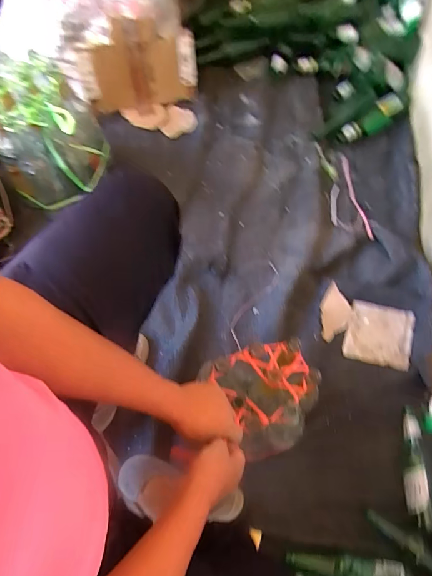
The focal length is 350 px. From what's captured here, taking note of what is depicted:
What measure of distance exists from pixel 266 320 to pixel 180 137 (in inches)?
24.06

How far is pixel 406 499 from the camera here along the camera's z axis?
0.665 metres

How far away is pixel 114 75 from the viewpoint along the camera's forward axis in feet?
3.688

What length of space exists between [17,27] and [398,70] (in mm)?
1102

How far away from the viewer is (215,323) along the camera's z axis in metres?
0.869

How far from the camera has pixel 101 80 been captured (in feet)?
3.704

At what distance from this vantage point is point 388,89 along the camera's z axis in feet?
4.049

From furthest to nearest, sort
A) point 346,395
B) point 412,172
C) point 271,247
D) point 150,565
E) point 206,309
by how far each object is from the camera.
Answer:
point 412,172 > point 271,247 > point 206,309 > point 346,395 > point 150,565

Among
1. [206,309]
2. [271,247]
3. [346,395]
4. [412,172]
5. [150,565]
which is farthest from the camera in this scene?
[412,172]

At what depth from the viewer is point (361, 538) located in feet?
2.108

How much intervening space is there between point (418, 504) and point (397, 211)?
77.2 centimetres

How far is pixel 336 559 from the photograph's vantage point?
617mm

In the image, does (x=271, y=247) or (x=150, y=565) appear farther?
(x=271, y=247)

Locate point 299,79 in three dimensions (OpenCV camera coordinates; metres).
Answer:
(0.269, -0.630, 1.276)

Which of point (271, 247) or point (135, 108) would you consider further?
point (135, 108)

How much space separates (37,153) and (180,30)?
1.753 ft

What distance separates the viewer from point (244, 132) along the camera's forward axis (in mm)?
1148

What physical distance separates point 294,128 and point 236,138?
0.649ft

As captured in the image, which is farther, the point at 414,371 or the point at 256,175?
the point at 256,175

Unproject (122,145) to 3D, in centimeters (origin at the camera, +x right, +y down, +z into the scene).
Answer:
(-27.6, -39.8, 117.3)

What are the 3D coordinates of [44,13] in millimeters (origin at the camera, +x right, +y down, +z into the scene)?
(-437, -670, 1076)

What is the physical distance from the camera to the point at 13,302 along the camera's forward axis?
36.4cm

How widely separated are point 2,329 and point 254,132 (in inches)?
40.23
